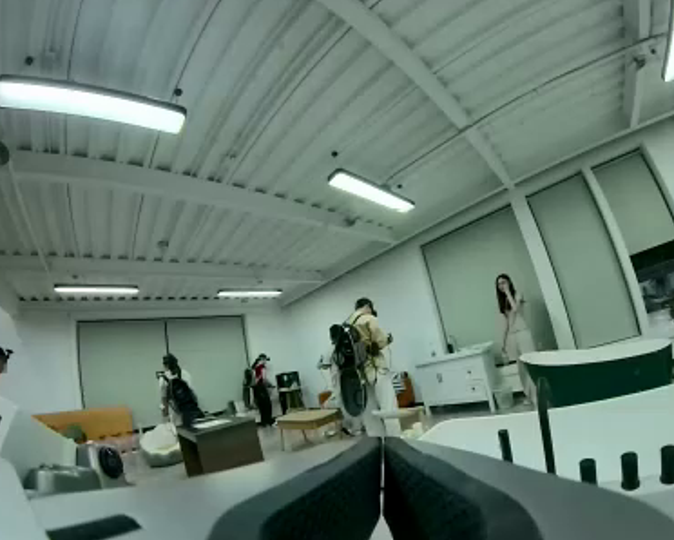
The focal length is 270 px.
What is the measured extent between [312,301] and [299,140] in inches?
163.03

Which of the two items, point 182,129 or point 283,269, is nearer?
point 182,129

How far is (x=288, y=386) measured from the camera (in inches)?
205.97

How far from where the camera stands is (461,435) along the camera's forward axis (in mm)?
1211

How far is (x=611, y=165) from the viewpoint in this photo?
230.0 cm

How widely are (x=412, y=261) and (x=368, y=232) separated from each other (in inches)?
38.29

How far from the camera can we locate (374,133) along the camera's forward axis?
2386 mm

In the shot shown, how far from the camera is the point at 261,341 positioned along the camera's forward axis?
5.794 metres

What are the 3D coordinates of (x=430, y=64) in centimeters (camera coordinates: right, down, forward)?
(63.4, -156.3, 173.1)

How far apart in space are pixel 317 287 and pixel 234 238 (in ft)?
8.489

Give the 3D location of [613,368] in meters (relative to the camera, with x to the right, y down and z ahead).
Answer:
(1.955, 0.673, 1.266)

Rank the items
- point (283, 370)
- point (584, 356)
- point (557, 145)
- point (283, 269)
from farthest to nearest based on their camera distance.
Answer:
point (283, 370), point (283, 269), point (557, 145), point (584, 356)

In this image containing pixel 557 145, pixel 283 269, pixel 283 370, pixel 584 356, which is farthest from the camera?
pixel 283 370

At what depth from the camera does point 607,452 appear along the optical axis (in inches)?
18.79

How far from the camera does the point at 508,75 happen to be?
1764 millimetres

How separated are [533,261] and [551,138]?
1.543m

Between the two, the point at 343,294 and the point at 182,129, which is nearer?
the point at 182,129

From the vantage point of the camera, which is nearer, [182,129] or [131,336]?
[182,129]

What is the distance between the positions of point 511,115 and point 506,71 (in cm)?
56.1

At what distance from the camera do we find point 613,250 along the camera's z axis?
224.3 cm

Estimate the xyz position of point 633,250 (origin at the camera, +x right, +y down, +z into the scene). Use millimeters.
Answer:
(3424, -334, 2095)

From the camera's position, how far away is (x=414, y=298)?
13.947 ft

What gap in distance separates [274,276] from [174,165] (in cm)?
288.5
